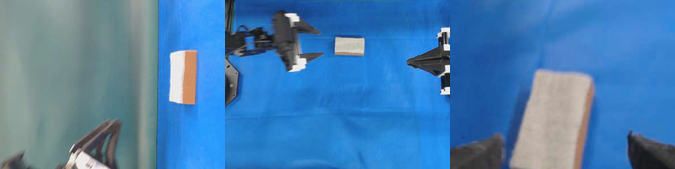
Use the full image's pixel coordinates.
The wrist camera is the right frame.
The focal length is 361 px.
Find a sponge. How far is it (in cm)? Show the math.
Location: (552, 135)
Endpoints: (521, 121), (587, 133)
Span in the image = sqrt((587 - 521)**2 + (133 - 121)**2) = 67 px
True span ~ 6.1 cm
Distance = focal length * true span / span in the image = 361 * 6.1 / 67 = 32.9 cm
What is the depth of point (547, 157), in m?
0.301
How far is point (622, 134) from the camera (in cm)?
33.4
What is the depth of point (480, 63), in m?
0.406
